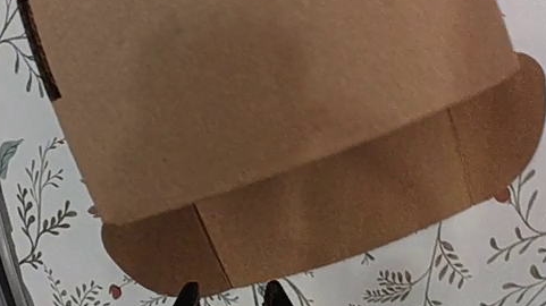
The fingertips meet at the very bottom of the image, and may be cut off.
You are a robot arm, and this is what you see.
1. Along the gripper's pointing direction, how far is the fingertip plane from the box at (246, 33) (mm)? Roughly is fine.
18
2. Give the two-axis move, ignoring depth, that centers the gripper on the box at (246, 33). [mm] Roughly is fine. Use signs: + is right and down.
3, -65
